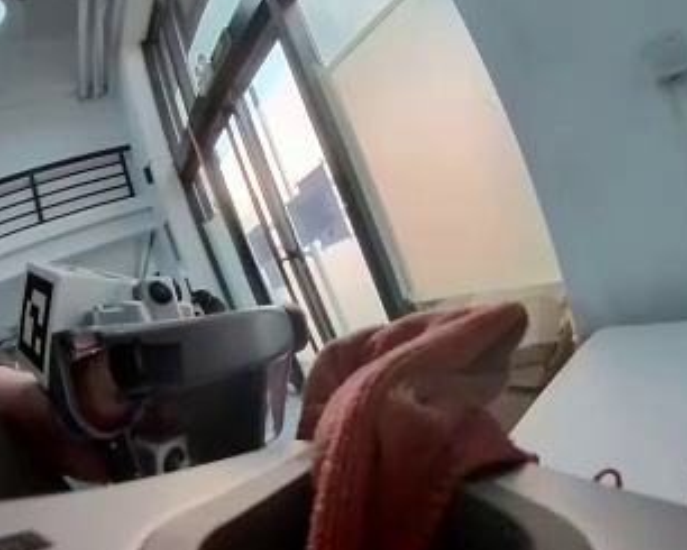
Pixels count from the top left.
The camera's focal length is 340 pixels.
<question>Tell me whether point (144, 468) is closer to the camera than point (268, 162). Yes or no?</question>
<answer>yes</answer>
<question>Which is more close to camera, point (66, 102) or point (310, 261)?</question>
<answer>point (310, 261)</answer>
<question>How much more distant from the viewpoint is point (93, 151) than point (328, 272)?</question>
<answer>6.0 ft</answer>
<question>Estimate depth: point (104, 43).</question>
<answer>10.5 ft</answer>
